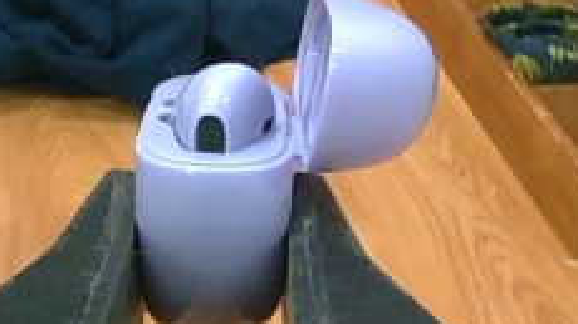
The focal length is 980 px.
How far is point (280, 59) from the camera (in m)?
0.647
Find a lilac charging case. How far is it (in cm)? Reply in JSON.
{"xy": [212, 212], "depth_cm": 11.6}
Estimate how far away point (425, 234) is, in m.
0.513
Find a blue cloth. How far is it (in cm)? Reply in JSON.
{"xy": [33, 13], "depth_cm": 58.2}
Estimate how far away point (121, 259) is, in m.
0.111
